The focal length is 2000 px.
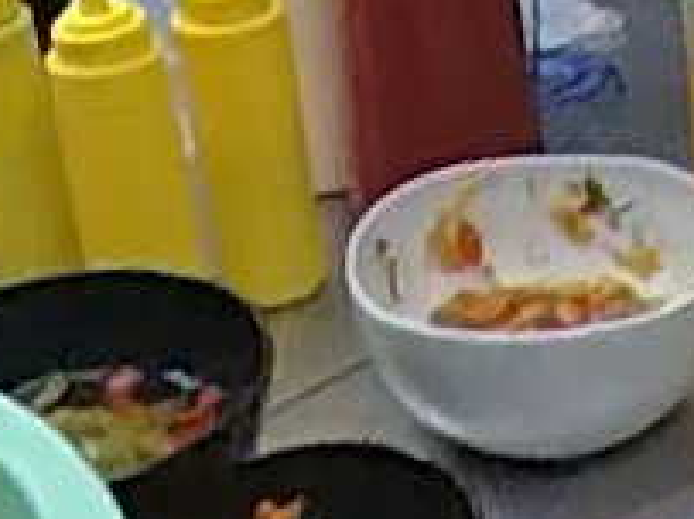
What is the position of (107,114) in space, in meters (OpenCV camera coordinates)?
(-0.097, -0.060, 0.844)

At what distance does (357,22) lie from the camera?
37.36 inches

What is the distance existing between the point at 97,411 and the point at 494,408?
0.150 m

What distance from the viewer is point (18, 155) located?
0.896 metres

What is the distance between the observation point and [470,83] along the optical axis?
978 millimetres

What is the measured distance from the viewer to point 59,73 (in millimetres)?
828

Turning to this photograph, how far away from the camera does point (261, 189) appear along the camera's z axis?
3.559ft

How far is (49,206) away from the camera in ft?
3.011

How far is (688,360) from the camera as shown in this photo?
0.747 m

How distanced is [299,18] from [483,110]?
0.103 m

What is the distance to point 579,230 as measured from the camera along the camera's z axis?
832mm

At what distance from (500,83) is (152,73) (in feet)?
0.729

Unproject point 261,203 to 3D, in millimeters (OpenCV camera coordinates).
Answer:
(-45, -31, 1096)

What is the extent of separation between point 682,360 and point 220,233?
1.378 ft

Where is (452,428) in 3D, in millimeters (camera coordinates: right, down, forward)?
(39, 63, 751)

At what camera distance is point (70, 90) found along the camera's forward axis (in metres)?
0.831
